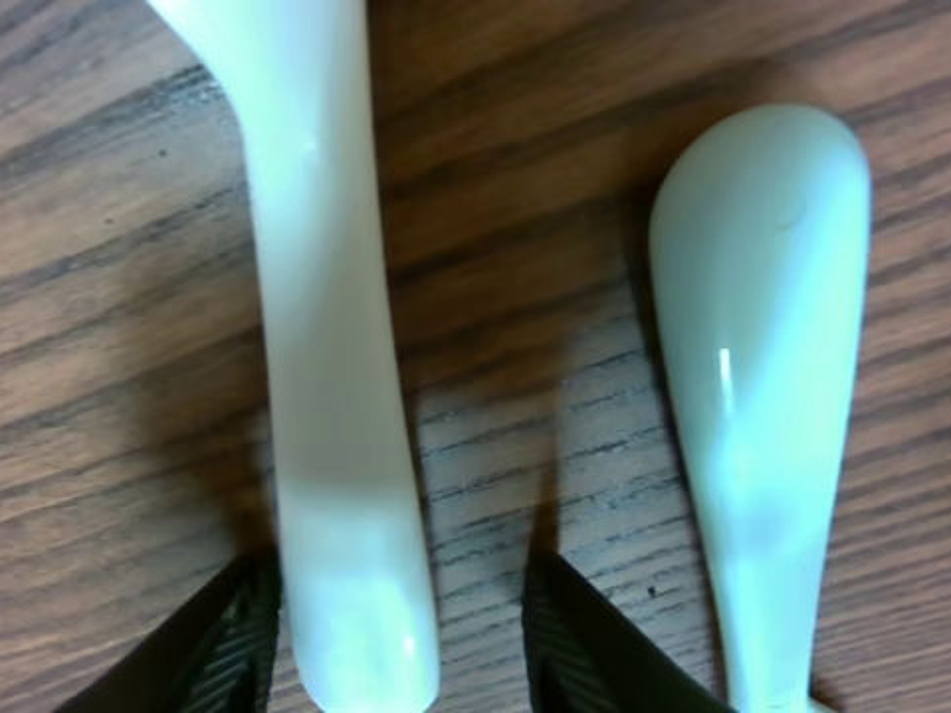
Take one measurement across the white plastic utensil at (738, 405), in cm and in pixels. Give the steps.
Actual size ≈ 2.0 cm
Edge pixels: (672, 399), (847, 416)
Apparent size = √((847 - 672)² + (416 - 399)²) = 176 px
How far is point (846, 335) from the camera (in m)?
0.07
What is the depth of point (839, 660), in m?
0.11
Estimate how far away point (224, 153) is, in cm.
6.7
